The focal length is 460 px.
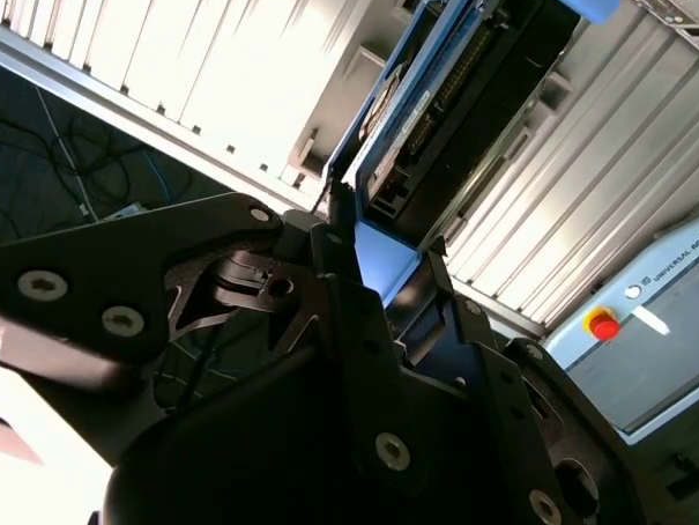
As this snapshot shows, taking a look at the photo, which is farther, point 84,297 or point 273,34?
point 273,34

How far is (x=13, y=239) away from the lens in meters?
1.39

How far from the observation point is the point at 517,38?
118 mm

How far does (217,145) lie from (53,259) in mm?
434

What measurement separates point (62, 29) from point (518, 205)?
19.44 inches

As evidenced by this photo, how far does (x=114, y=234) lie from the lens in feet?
0.27

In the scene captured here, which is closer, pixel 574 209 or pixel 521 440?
pixel 521 440

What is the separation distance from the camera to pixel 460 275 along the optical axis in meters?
0.55

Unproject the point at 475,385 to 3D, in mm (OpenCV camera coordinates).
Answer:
(26, 25, 94)

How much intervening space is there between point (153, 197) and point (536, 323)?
1.15m

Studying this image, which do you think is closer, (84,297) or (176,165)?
(84,297)

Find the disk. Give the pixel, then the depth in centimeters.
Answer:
(469, 93), 12.3 centimeters

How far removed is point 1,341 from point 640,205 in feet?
1.94

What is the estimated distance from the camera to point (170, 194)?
4.406 feet

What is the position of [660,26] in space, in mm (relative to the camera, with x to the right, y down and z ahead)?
(290, -221, 429)

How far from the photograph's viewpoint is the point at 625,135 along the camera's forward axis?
477mm

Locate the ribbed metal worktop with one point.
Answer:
(205, 69)

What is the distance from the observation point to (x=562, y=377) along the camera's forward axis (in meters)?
0.12

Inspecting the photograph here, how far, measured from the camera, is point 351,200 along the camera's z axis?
5.72 inches
